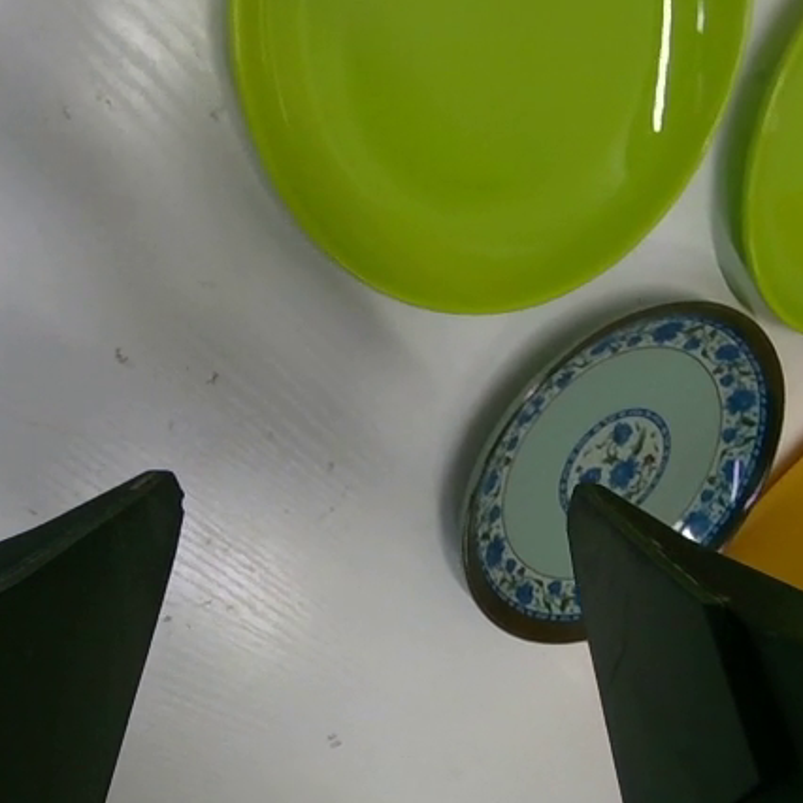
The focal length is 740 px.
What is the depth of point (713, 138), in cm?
24.5
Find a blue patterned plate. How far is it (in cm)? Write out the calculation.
Position in the image: (660, 411)
Edges: (466, 567), (778, 358)
Span in the image = √((778 − 466)² + (567 − 358)²) = 376 px
Actual span ≈ 14.6 cm
Distance from the camera = focal length × actual span ÷ span in the image = 740 × 14.6 ÷ 376 = 28.7 cm
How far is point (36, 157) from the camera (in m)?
0.170
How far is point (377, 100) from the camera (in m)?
0.193
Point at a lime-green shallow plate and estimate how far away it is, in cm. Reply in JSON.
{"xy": [477, 121], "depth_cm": 20.6}
